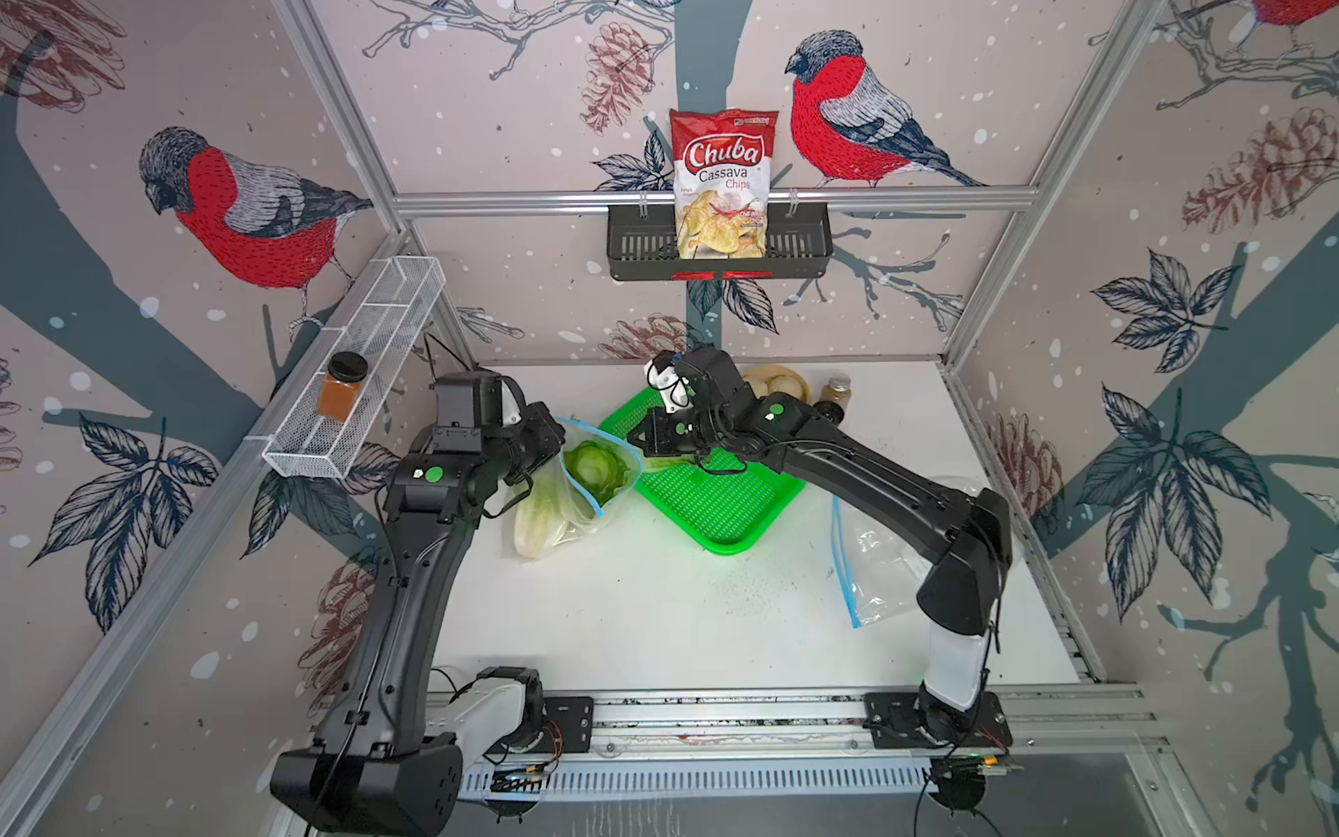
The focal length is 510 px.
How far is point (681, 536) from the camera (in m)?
0.868
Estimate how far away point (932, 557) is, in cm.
48.4
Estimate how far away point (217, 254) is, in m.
0.628
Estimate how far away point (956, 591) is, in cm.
46.8
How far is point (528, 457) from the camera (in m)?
0.610
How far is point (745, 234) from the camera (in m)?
0.883
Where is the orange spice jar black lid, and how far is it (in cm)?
(342, 383), 66.5 cm
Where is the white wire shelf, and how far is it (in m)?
(377, 319), 0.872 m
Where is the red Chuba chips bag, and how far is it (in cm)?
(723, 161), 86.2 cm
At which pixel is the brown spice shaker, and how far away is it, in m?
(838, 390), 1.044 m
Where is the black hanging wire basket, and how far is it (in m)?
(641, 239), 0.966 m
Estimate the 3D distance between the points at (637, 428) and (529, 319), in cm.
59.8
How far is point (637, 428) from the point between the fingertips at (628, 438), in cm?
3.2
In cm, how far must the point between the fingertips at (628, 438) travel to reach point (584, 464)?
10.9
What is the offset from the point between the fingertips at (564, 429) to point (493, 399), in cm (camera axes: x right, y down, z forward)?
-3.0, -4.2, -19.2
